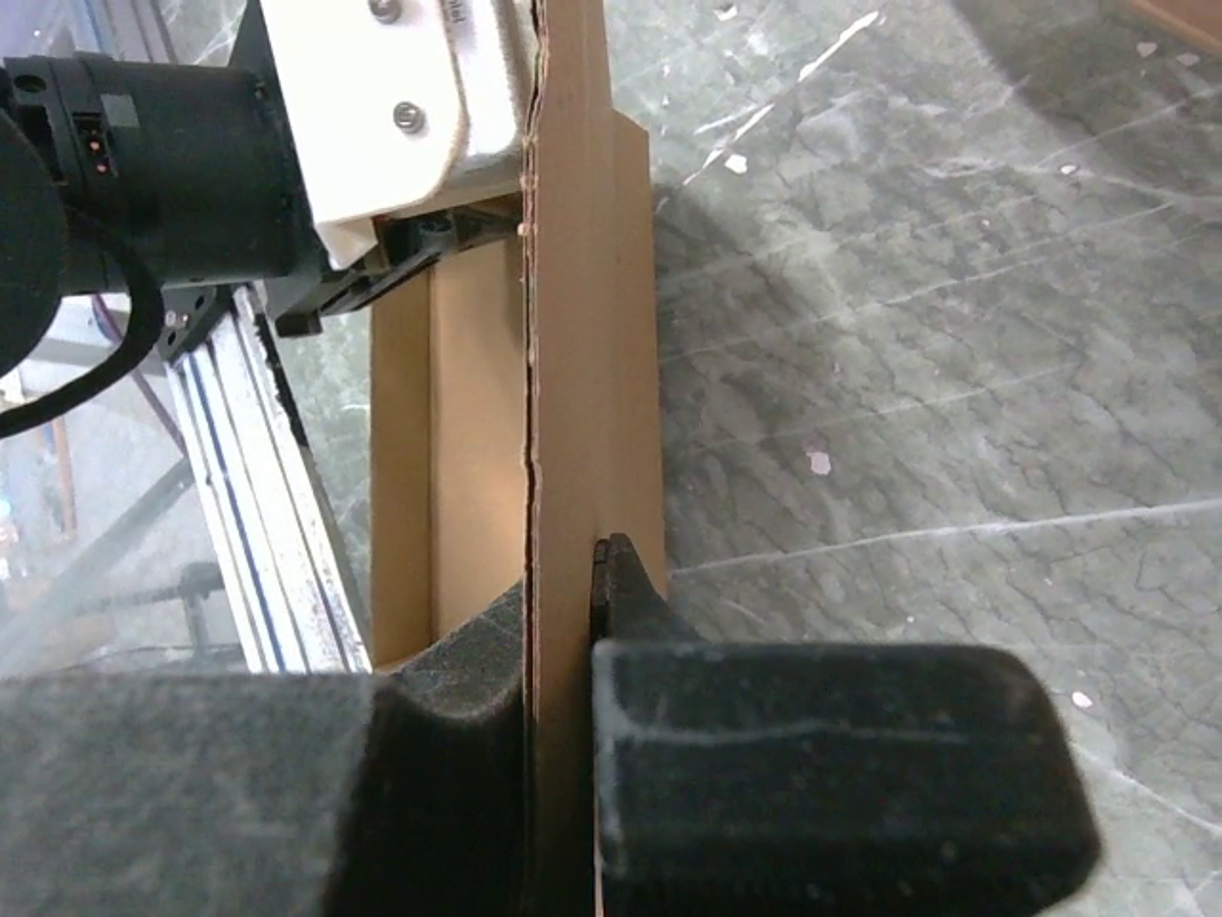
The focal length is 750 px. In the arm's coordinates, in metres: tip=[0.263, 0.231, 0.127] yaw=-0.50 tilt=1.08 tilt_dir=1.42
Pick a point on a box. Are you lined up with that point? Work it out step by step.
Box: at (510, 323)
Going straight down, the gripper lands at: (806, 533)
Offset right in the picture ≈ -0.113 m
Offset up in the picture ≈ 0.083 m
Picture right, in the arm's axes = (cos(yaw), sin(yaw)) = (cos(-0.50), sin(-0.50)) = (0.878, -0.479)
Picture up, in the arm's axes = (-sin(yaw), cos(yaw)) = (0.479, 0.878)
Move = offset right × picture right + offset up × picture up = -0.113 × (0.878, -0.479) + 0.083 × (0.479, 0.878) = (-0.059, 0.127) m
Goal = tip + move = (0.263, 0.231) + (-0.059, 0.127) = (0.204, 0.358) m
Distance to move = √((-0.059)² + 0.127²) = 0.140 m
Lined up (within 0.02 m)? 0.140 ≥ 0.02, so no
